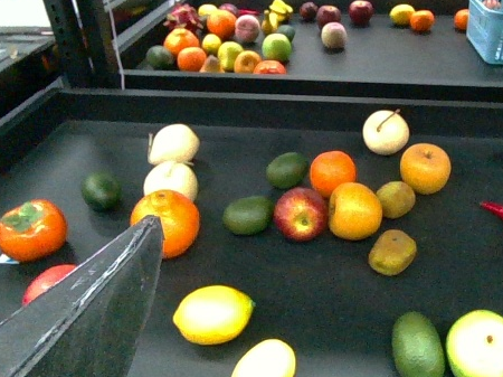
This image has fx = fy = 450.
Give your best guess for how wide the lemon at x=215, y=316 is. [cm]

8.3

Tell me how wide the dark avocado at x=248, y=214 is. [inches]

3.0

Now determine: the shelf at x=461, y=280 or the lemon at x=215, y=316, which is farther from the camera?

shelf

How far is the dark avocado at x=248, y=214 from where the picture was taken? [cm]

68.4

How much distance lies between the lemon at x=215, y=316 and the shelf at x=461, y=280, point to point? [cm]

33.4

